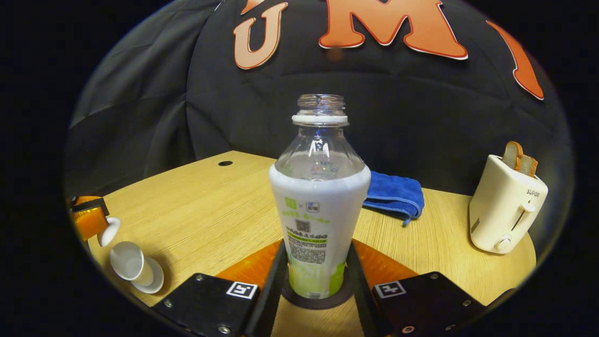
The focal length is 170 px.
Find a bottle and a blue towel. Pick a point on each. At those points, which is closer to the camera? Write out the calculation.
Bottle: pixel (319, 173), depth ≈ 8.3 cm
Blue towel: pixel (395, 193), depth ≈ 28.8 cm
Compare the depths: 8.3 < 28.8
Closer to the camera: bottle
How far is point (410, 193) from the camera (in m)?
0.284
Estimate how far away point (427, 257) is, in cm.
17.1
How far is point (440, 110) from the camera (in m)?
0.265
